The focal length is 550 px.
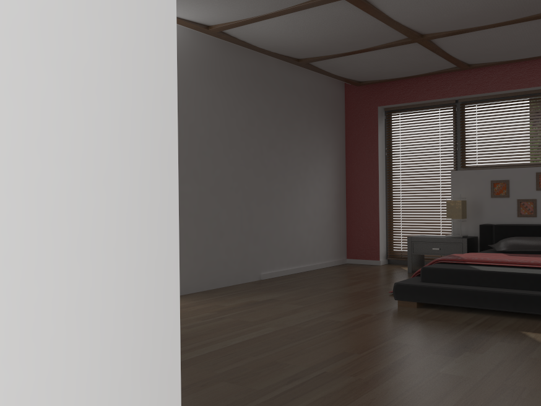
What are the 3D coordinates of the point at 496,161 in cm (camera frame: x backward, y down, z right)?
(-650, -50, 270)

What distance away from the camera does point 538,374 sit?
2.59m

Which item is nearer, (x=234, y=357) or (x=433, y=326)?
(x=234, y=357)

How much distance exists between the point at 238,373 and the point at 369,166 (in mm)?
5014

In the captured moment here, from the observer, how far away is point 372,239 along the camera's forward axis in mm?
7288

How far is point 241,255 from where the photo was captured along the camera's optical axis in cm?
575

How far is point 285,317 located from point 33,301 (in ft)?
11.9

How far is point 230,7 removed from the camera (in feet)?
13.7

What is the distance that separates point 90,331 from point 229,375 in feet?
7.50

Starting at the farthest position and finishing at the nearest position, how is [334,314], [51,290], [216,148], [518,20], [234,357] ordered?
[216,148] > [518,20] > [334,314] > [234,357] > [51,290]

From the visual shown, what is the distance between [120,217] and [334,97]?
6992mm

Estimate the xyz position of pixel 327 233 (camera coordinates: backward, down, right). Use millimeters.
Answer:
(-7134, 399, 747)

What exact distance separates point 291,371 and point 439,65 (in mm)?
4533

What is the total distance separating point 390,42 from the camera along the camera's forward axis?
5280mm

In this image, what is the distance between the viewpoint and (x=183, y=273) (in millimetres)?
5103

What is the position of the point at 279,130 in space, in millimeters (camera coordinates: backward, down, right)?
(-6315, -837, 104)

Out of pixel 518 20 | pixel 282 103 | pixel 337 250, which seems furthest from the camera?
pixel 337 250

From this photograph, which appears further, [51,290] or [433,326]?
[433,326]

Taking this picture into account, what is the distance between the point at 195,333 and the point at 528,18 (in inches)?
146

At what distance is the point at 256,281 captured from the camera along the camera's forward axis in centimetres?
592

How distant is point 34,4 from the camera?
469mm

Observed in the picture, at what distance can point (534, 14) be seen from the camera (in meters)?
4.48

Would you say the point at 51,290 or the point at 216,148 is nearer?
the point at 51,290
